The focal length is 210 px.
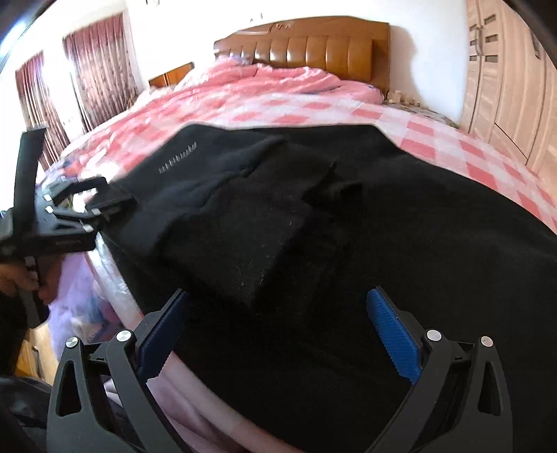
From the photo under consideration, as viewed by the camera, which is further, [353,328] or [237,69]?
[237,69]

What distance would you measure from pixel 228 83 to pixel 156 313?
145.4 cm

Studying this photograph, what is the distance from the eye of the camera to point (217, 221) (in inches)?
4.98

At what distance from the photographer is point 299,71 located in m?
1.160

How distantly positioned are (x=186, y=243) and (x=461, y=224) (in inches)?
8.21

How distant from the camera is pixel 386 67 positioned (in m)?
1.074

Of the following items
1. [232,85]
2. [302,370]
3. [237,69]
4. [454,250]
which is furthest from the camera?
[237,69]

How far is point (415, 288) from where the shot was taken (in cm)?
11.6

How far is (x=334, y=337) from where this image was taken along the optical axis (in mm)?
103

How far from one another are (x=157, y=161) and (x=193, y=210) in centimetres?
17.2

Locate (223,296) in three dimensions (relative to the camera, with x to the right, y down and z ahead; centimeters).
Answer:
(-2.9, 3.3, 10.2)

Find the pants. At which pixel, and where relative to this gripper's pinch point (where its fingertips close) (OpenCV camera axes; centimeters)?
(348, 227), offset (4.9, -4.0, 2.4)

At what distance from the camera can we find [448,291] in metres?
0.107

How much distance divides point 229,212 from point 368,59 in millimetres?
1622

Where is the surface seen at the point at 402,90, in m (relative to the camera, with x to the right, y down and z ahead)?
(0.928, -1.070, 1.168)

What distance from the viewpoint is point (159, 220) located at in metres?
0.127

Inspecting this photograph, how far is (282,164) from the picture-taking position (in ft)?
0.551

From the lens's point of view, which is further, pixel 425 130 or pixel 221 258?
pixel 425 130
